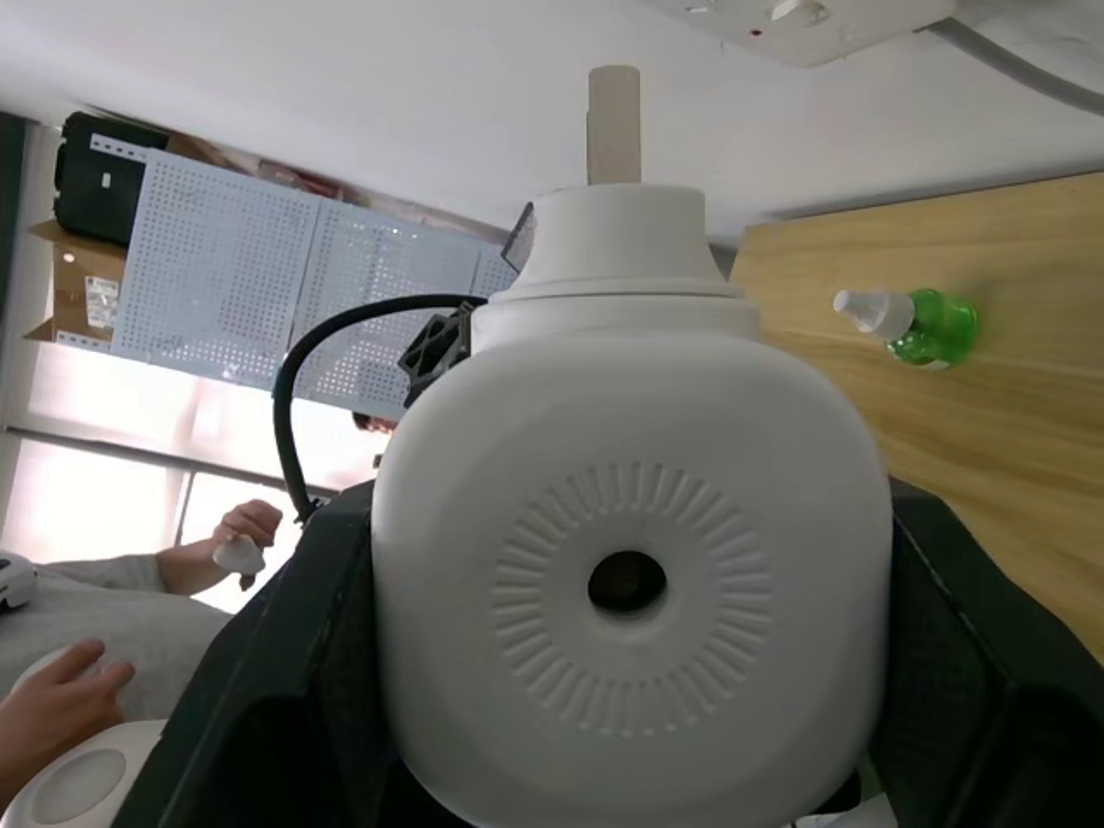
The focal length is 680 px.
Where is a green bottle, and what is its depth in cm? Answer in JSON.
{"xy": [925, 326], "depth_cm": 38.3}
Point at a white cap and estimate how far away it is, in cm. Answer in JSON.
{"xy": [884, 314], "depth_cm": 37.7}
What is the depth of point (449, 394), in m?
0.071
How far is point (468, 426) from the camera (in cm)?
7.0
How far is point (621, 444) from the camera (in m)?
0.070
